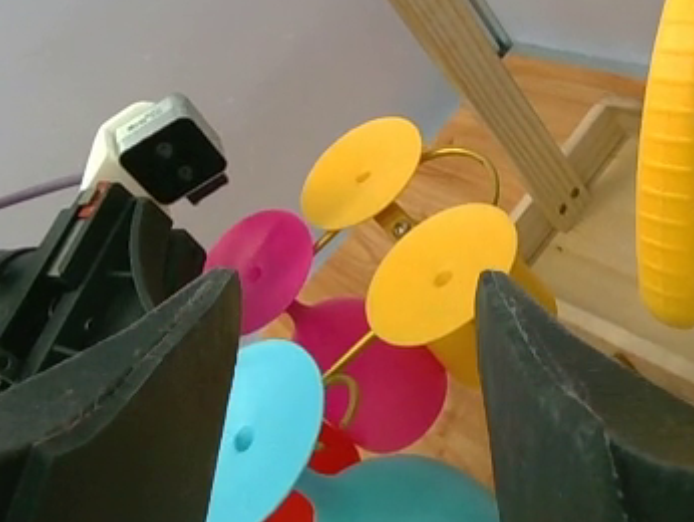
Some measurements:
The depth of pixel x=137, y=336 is 11 cm.
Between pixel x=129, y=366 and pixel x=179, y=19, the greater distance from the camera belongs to pixel x=179, y=19.
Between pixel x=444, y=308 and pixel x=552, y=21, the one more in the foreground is pixel x=444, y=308.
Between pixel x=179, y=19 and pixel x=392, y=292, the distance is 63 cm.
